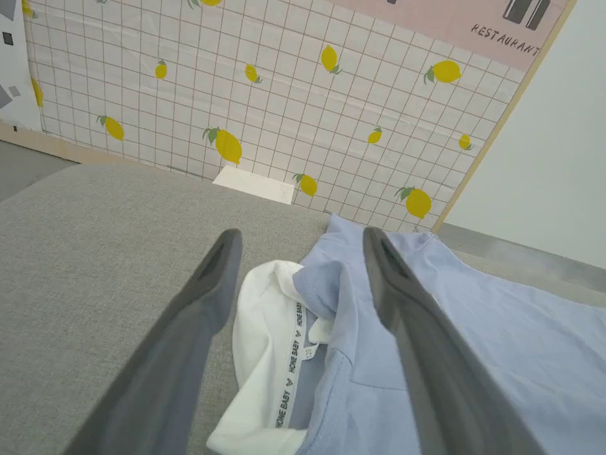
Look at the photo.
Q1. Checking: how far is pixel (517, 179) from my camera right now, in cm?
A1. Roughly 108.1 cm.

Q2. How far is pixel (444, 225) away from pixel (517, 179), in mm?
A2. Roughly 289 mm.

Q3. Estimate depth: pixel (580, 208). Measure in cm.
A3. Roughly 112.9 cm.

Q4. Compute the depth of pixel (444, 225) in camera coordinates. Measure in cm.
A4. Roughly 120.2 cm.

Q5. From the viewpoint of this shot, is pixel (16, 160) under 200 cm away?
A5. Yes.

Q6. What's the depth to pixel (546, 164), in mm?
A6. Roughly 1044 mm.

